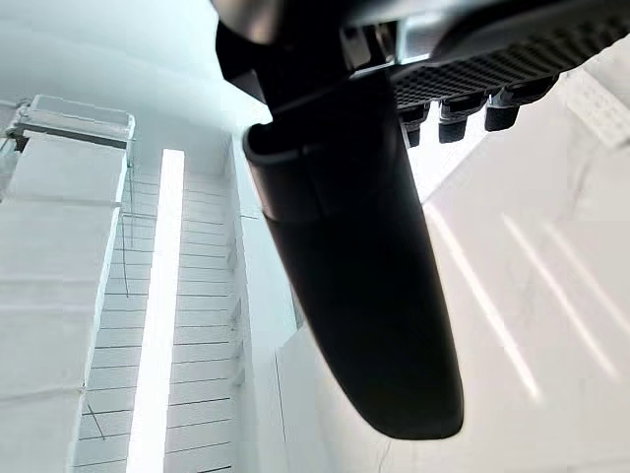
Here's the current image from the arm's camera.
From the camera, how far is the surface at [8, 368], in centimetres? Return JSON.
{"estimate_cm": 127}
Find how much deeper the surface at [9, 357] is than the surface at [397, 430] in this image. (in centimetres) Return JSON.
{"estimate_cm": 121}
Please tell me the depth of the surface at [271, 191] as seen from the camera. (in centimetres) Return JSON.
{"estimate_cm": 5}
Estimate the distance between the camera and the surface at [45, 302]. (in centimetres) Return JSON.
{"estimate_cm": 144}
